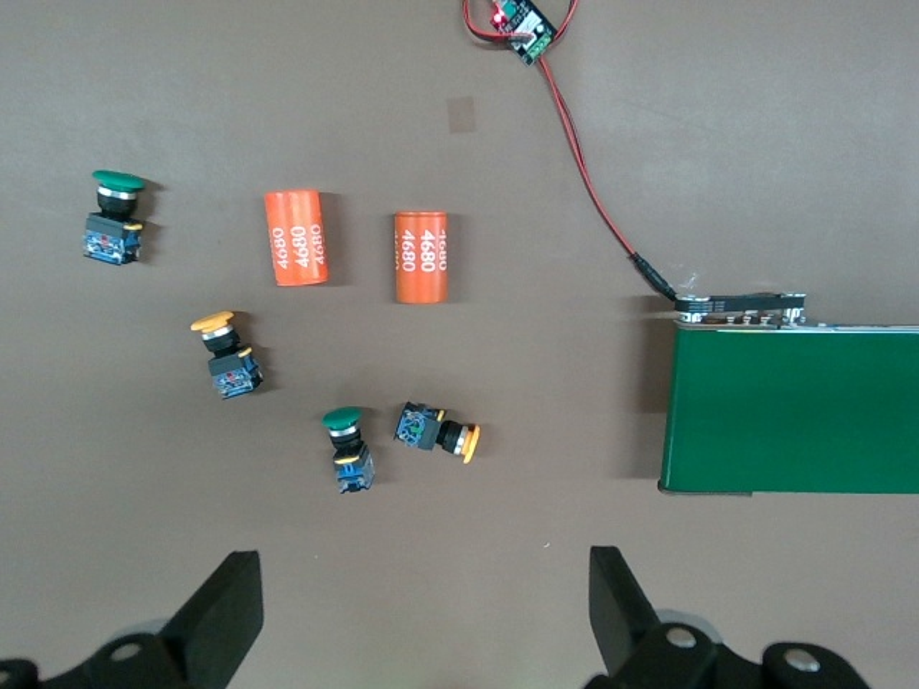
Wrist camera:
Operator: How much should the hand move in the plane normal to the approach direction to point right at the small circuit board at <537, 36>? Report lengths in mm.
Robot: 72 mm to the right, 299 mm up
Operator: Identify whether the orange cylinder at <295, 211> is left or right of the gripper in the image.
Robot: Left
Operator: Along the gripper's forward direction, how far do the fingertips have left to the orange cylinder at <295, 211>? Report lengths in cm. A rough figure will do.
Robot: 32 cm
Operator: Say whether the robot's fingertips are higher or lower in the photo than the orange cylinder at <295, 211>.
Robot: Lower
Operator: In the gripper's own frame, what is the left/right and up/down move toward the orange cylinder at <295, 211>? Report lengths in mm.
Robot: 134 mm to the left, 153 mm up
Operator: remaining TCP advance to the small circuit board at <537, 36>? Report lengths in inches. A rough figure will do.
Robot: 13 in
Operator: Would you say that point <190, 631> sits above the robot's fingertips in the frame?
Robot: No
